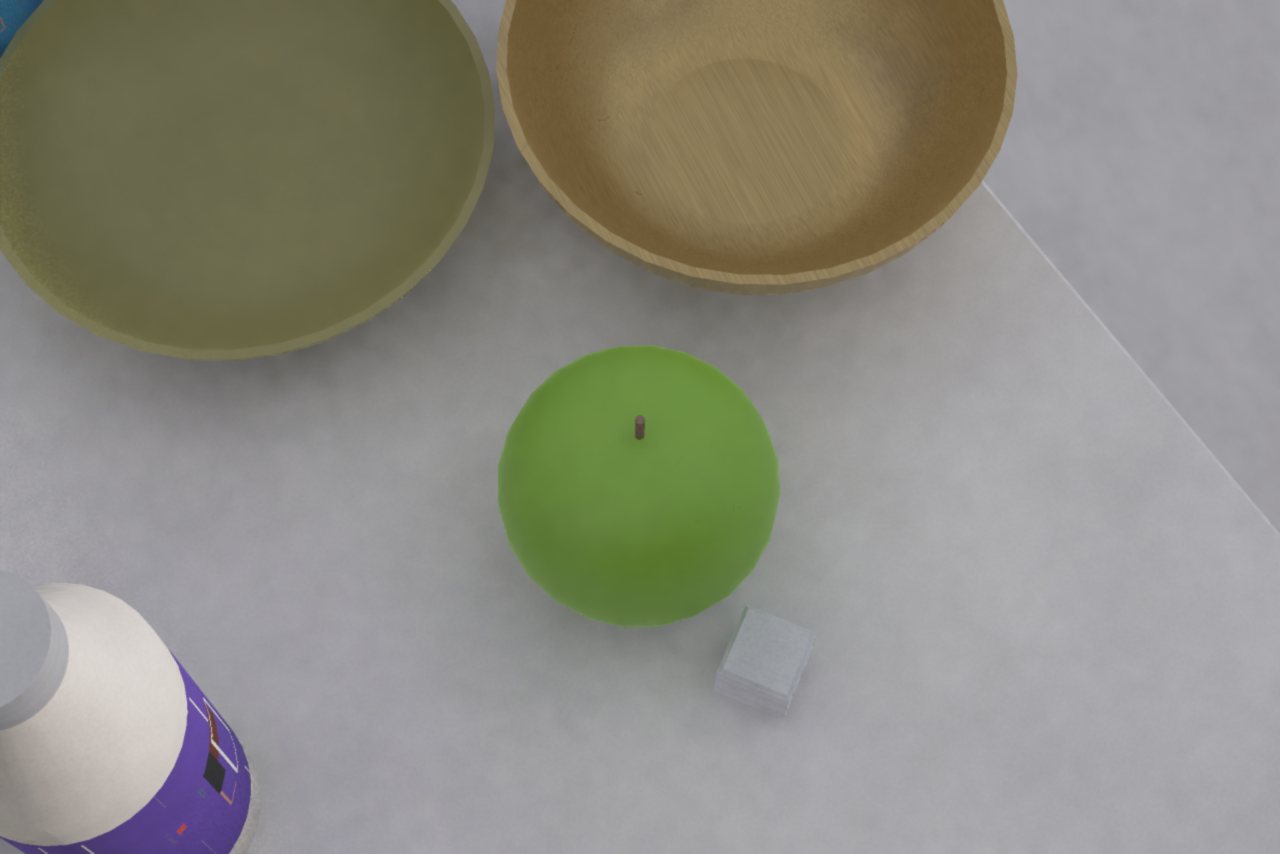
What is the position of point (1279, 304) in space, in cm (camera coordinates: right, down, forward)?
(29.2, -5.6, 85.3)

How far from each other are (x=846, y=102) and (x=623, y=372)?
0.510 ft

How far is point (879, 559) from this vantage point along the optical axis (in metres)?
0.540

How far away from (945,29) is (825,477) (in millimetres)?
146

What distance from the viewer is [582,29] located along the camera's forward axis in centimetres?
58.5

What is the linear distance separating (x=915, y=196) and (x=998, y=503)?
0.096 m

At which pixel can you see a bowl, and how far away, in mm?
(758, 127), 592 mm

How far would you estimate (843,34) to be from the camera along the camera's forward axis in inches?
23.58

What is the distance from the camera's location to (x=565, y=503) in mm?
477

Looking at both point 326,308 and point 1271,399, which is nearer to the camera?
point 326,308

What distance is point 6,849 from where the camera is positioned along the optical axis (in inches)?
19.88

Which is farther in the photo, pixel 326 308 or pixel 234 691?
pixel 326 308

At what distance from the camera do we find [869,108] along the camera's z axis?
1.947 feet

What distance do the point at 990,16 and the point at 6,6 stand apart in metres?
0.293

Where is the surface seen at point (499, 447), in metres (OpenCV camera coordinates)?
(-0.042, 0.006, 0.552)

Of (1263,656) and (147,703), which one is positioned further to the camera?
(1263,656)

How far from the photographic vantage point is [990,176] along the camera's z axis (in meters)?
1.033

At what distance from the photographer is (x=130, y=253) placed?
22.46 inches
